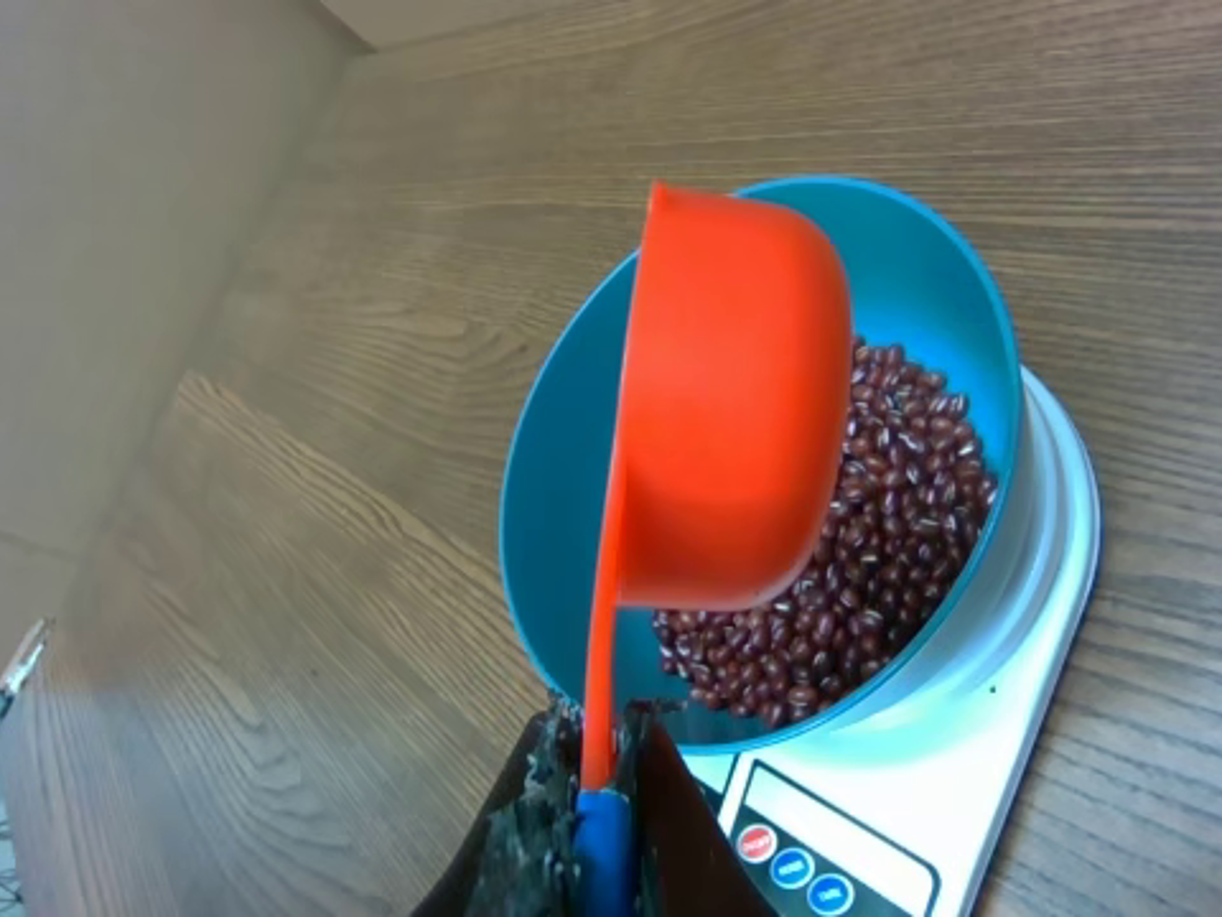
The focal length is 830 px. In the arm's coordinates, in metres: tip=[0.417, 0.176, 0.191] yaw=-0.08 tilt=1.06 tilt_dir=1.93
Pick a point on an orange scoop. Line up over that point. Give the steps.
Orange scoop: pixel (731, 467)
Going straight down, the gripper lands at: (1037, 834)
Offset right in the image: about 0.021 m (measured in the arm's xy plane; from this camera angle, the point appears left of the landing spot)
Offset up in the image: about 0.028 m
Image right, in the arm's axes = (cos(yaw), sin(yaw)) = (cos(-0.08), sin(-0.08)) = (0.997, -0.080)
Image up, in the arm's axes = (-sin(yaw), cos(yaw)) = (0.080, 0.997)
Move = offset right * image right + offset up * image up = 0.021 * (0.997, -0.080) + 0.028 * (0.080, 0.997) = (0.023, 0.026) m
New position = tip + move = (0.417, 0.176) + (0.023, 0.026) = (0.440, 0.202) m
Distance to move = sqrt(0.023^2 + 0.026^2) = 0.035 m
Lined up to begin with (within 0.02 m)? 0.035 >= 0.02, so no
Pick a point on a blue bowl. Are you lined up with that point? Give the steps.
Blue bowl: pixel (927, 306)
Going straight down, the gripper lands at: (1037, 834)
Offset right in the image: about 0.013 m (measured in the arm's xy plane; from this camera angle, the point appears left of the landing spot)
Offset up in the image: about 0.143 m
Image right, in the arm's axes = (cos(yaw), sin(yaw)) = (cos(-0.08), sin(-0.08)) = (0.997, -0.080)
Image up, in the arm's axes = (-sin(yaw), cos(yaw)) = (0.080, 0.997)
Move = offset right * image right + offset up * image up = 0.013 * (0.997, -0.080) + 0.143 * (0.080, 0.997) = (0.024, 0.142) m
New position = tip + move = (0.417, 0.176) + (0.024, 0.142) = (0.441, 0.318) m
Distance to move = sqrt(0.024^2 + 0.142^2) = 0.144 m
Lined up (within 0.02 m)? 0.144 >= 0.02, so no
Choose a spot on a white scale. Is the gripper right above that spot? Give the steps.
White scale: pixel (861, 811)
Going straight down, the gripper lands at: (1037, 834)
Offset right in the image: about -0.044 m
Offset up in the image: about 0.008 m
Image right, in the arm's axes = (cos(yaw), sin(yaw)) = (cos(-0.08), sin(-0.08)) = (0.997, -0.080)
Image up, in the arm's axes = (-sin(yaw), cos(yaw)) = (0.080, 0.997)
Move = offset right * image right + offset up * image up = -0.044 * (0.997, -0.080) + 0.008 * (0.080, 0.997) = (-0.043, 0.011) m
New position = tip + move = (0.417, 0.176) + (-0.043, 0.011) = (0.374, 0.187) m
Distance to move = sqrt((-0.043)^2 + 0.011^2) = 0.044 m
Lined up (within 0.02 m)? 0.044 >= 0.02, so no
